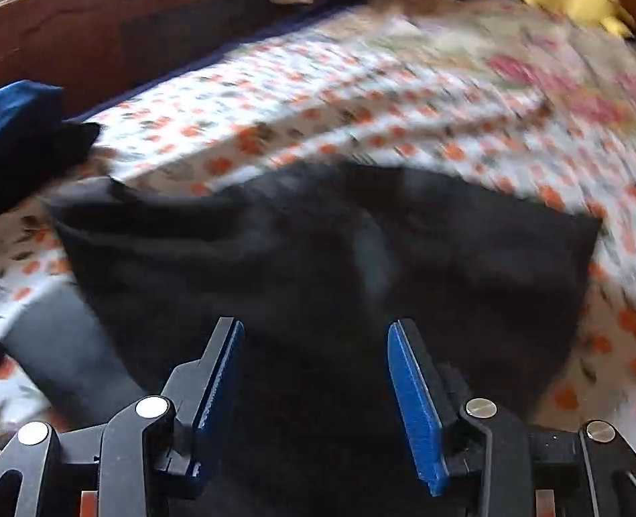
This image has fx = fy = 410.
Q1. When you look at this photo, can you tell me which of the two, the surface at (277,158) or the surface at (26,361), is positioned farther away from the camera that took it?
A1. the surface at (277,158)

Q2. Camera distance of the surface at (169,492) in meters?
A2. 0.064 meters

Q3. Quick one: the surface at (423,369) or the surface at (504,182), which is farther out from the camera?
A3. the surface at (504,182)

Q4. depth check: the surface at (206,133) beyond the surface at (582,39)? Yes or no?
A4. no

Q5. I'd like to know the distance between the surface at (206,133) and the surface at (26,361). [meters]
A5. 0.353 meters

